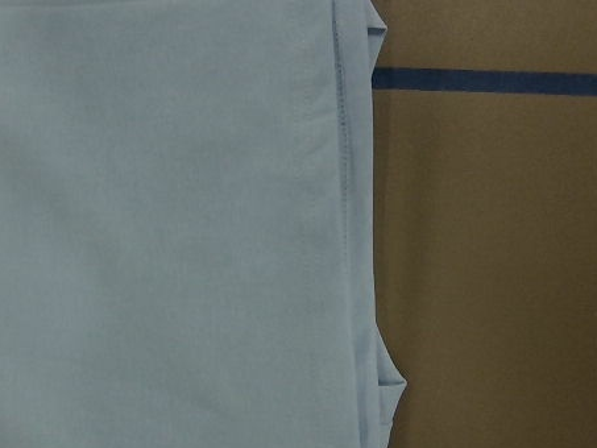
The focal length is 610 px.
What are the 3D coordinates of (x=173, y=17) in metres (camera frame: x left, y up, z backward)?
(0.058, 0.096, -0.279)

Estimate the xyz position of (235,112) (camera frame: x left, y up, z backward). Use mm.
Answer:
(29, 51, -279)

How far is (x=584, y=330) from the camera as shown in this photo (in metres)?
0.278

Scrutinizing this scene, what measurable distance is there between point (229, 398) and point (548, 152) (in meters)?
0.181

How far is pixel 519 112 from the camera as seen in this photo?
27.9cm

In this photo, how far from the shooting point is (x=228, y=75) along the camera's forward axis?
0.278 m

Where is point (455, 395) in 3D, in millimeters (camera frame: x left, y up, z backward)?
(-70, -77, -279)

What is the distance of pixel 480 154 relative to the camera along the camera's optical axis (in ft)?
0.915

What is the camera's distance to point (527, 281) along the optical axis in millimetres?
278

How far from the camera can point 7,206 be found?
28.0 cm

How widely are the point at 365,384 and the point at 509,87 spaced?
5.79 inches

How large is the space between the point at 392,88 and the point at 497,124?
0.049m

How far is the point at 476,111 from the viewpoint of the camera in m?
0.279

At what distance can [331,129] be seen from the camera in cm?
27.7

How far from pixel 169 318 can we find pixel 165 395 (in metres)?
0.036

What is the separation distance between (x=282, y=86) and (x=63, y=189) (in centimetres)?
11.3

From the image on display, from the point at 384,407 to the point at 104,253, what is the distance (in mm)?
146

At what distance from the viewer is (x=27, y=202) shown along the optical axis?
0.918 ft
